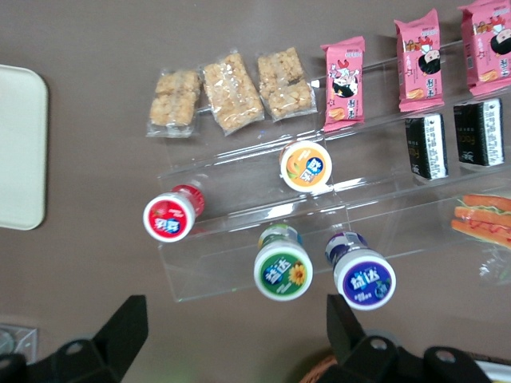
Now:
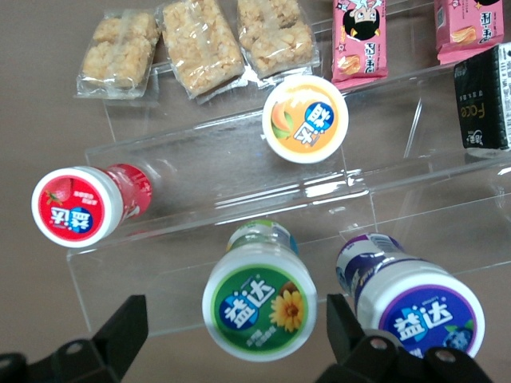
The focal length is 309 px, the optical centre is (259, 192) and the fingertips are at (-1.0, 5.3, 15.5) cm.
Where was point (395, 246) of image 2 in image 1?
[359, 240]
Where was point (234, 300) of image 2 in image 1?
[270, 269]
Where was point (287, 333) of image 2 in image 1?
[297, 285]
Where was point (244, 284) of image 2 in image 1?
[275, 261]
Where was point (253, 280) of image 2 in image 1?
[280, 259]
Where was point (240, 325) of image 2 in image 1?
[273, 282]
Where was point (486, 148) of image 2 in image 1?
[421, 176]
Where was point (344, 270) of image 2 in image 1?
[329, 253]
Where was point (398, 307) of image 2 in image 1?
[352, 272]
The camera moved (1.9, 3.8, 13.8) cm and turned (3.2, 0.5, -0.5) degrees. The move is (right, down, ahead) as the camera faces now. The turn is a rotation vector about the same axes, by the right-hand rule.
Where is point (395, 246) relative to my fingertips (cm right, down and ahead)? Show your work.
In image 1: (359, 240)
Lens distortion: small
Without the rotation = (359, 240) rotated by (-3.2, -0.5, 0.5) degrees = (357, 259)
Parallax in x = 357 - 395 = -38 px
Pixels from centre = 357 - 259 = 98 px
Depth = (focal length * move right - pixels from centre * move ahead) / parallax = (309 * 1.9 - 98 * 13.8) / (-38) = (587.1 - 1352.4) / (-38) = -765.3 / (-38) = 20.1 cm
Right of the camera ~ 9.0 cm
Down from the camera ~ 3.6 cm
From the fingertips = (right, down, depth) - fingertips = (9.0, 3.6, 20.1) - (-1.0, 5.3, 15.5) = (10.0, -1.7, 4.6) cm
Would closing now pinch that exact spot? no
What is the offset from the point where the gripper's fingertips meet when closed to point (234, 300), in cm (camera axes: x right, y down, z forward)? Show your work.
In image 1: (270, 269)
Lens distortion: small
Without the rotation = (270, 269) rotated by (-3.2, -0.5, 0.5) degrees = (267, 288)
Parallax in x = 267 - 234 = 33 px
Pixels from centre = 267 - 259 = 8 px
Depth = (focal length * move right - pixels from centre * move ahead) / parallax = (309 * 1.9 - 8 * 13.8) / 33 = (587.1 - 110.4) / 33 = 476.7 / 33 = 14.4 cm
Right of the camera = (x - centre x) * depth / focal length = (234 - 259) * 14.4 / 309 = -1.2 cm
Down from the camera = (y - centre y) * depth / focal length = (300 - 192) * 14.4 / 309 = 5.0 cm
From the fingertips = (right, down, depth) - fingertips = (-1.2, 5.0, 14.4) - (-1.0, 5.3, 15.5) = (-0.2, -0.3, -1.1) cm
Would closing now pinch that exact spot? yes
